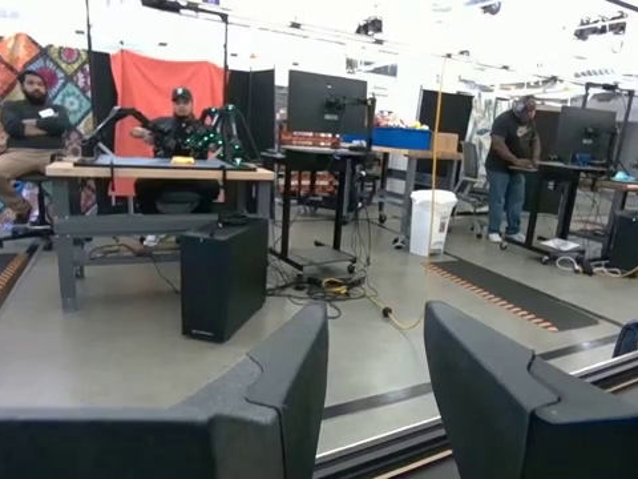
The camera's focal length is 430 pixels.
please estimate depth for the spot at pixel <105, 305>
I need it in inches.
93.1 inches
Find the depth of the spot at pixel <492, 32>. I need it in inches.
178.3 inches
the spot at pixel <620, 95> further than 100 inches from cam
yes
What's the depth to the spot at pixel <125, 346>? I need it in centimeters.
196.4 centimeters
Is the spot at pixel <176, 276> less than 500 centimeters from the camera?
yes
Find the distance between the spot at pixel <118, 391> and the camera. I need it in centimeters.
165.3 centimeters
